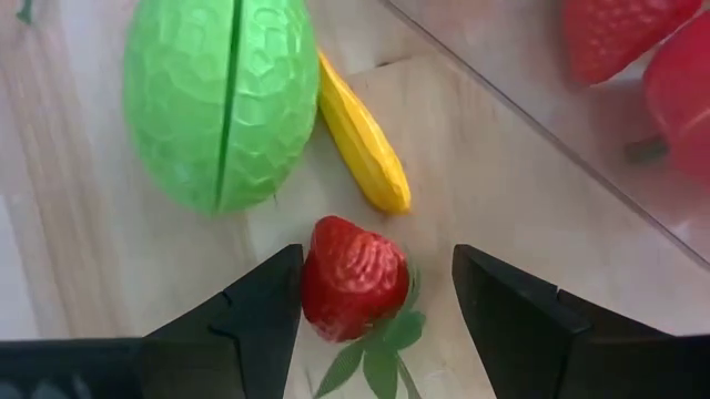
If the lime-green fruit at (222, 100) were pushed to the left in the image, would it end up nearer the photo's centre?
no
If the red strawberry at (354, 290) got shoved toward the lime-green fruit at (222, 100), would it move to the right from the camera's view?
no
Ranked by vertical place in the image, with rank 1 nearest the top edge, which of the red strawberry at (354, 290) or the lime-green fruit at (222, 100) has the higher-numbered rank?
the red strawberry
